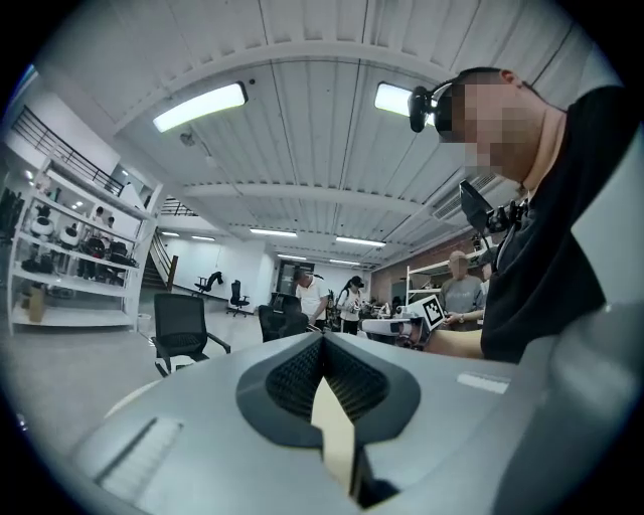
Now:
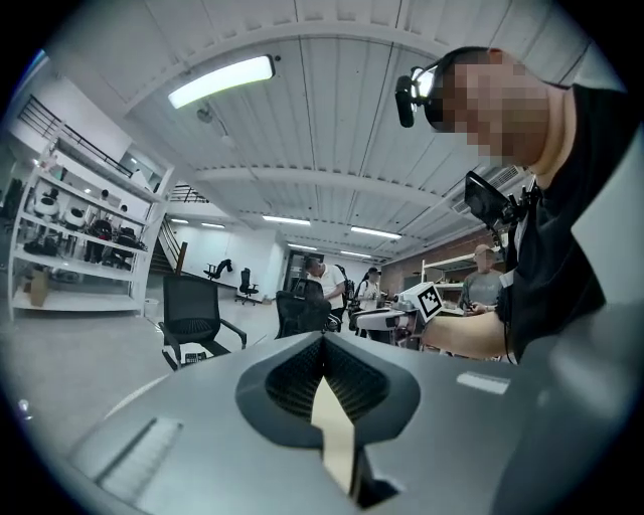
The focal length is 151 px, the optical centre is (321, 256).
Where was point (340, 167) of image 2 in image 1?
[320, 181]
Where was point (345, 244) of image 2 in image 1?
[334, 253]
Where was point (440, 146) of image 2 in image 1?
[415, 157]
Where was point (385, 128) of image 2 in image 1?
[360, 142]
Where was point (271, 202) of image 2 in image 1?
[257, 215]
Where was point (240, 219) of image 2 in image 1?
[230, 232]
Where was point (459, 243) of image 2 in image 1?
[442, 248]
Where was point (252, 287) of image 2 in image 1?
[242, 298]
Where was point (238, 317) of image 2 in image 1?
[230, 329]
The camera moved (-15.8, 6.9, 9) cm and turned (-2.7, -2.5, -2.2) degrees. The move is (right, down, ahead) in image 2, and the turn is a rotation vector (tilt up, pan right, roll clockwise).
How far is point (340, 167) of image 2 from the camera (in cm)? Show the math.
In image 1: (320, 181)
Lens distortion: too large to triangulate
Depth by eye ≈ 214.5 cm
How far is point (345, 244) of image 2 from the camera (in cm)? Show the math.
In image 1: (334, 253)
Lens distortion: small
With the camera's turn undone = (334, 253) rotated by (2.7, 2.5, 2.2) degrees = (341, 246)
Shift in x = 341 - 345 = -4 px, too small to triangulate
Depth by eye ≈ 456.6 cm
